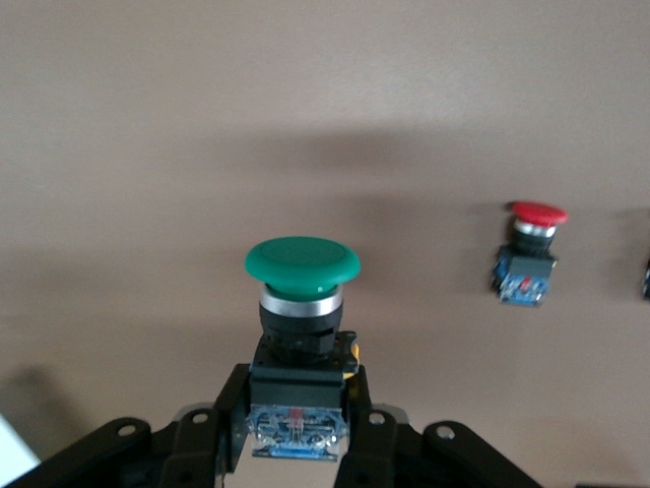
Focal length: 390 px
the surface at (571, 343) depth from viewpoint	34.8 centimeters
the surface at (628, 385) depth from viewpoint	35.5 centimeters
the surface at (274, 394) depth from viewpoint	14.0 centimeters
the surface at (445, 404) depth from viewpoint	38.1 centimeters
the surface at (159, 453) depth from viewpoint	10.8 centimeters
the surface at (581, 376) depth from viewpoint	35.7 centimeters
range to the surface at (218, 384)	40.1 centimeters
